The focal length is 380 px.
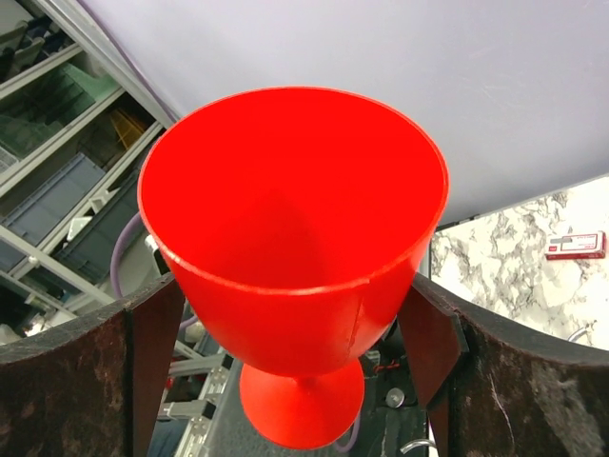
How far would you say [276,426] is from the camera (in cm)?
20.1

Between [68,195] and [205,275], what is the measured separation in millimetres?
2165

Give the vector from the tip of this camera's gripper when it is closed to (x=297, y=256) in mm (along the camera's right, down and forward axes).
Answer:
(3, -6, 23)

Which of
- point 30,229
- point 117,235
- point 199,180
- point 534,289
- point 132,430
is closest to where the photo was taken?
point 132,430

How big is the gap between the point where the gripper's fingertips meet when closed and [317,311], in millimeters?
68

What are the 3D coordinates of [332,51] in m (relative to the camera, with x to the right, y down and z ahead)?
(0.041, -0.280, 0.586)

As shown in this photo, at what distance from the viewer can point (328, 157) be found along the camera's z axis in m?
0.146

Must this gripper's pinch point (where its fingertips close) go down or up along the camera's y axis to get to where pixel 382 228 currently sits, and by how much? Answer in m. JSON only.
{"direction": "up", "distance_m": 0.019}

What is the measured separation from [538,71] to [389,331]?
17.21 inches

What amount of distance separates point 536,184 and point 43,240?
1.953 metres

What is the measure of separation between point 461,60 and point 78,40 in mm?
639

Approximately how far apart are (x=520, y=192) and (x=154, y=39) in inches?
27.71

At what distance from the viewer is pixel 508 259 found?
0.595 meters

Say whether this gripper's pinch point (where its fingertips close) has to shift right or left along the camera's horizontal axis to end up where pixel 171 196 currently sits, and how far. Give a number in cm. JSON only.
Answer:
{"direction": "left", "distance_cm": 3.5}

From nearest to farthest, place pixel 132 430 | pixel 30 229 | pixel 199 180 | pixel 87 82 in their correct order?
pixel 132 430 → pixel 199 180 → pixel 30 229 → pixel 87 82

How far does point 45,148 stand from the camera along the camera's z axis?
185.1 centimetres

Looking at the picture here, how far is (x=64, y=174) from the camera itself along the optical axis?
1.899 meters

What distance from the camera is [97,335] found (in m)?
0.085

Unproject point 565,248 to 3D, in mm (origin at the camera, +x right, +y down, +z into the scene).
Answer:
(371, 27, 530)

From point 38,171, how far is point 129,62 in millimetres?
1537

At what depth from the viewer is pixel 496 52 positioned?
0.533 meters

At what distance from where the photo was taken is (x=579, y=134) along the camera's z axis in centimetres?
58.5

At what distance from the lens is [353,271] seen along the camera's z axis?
0.166 m

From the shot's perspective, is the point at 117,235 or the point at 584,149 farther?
the point at 117,235

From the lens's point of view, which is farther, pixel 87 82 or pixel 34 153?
pixel 87 82

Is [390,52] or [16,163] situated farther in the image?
[16,163]

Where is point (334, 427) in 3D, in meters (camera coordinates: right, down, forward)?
(0.016, 0.109, 0.205)
